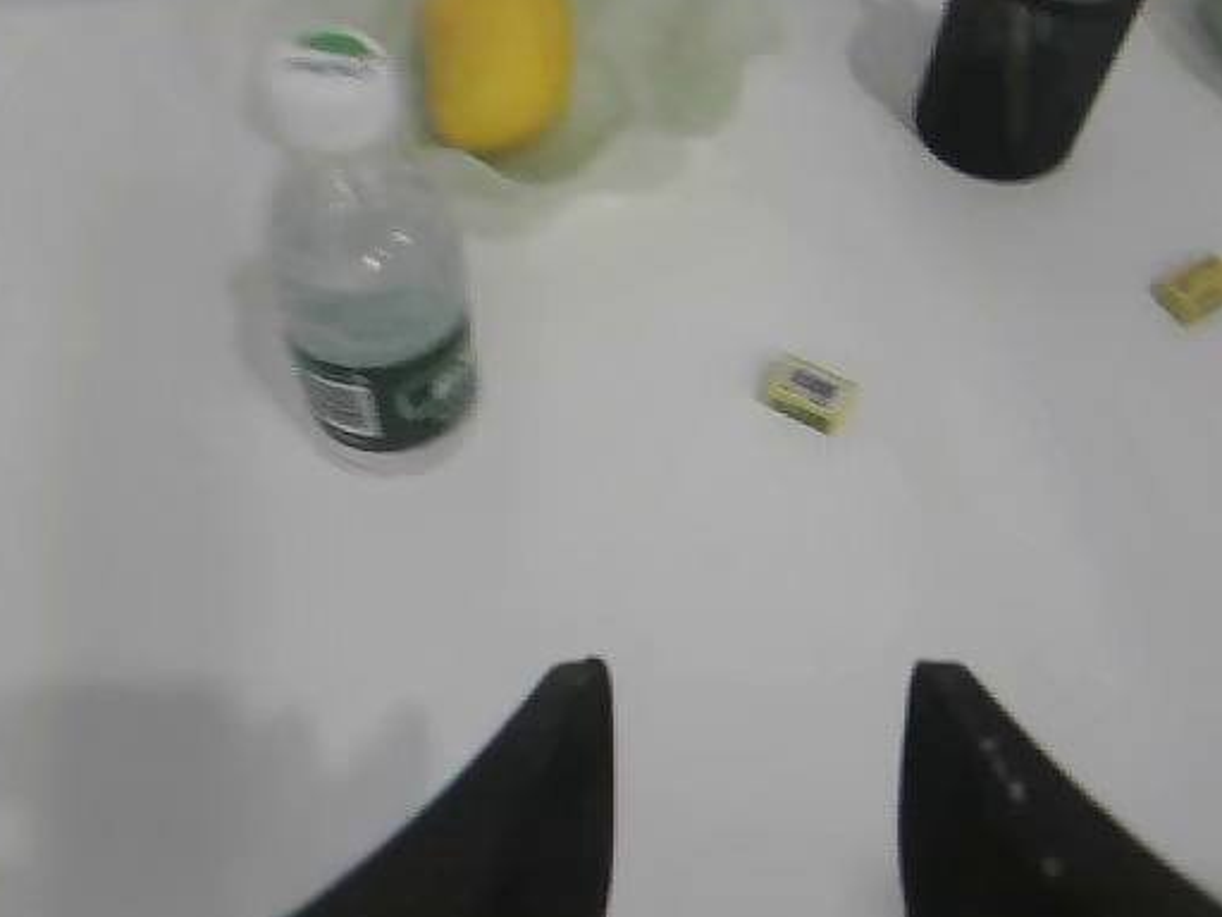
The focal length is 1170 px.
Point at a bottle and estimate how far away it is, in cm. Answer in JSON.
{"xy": [366, 254], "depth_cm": 34.2}
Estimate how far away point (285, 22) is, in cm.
51.5
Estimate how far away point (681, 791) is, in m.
0.384
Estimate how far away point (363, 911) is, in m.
0.074
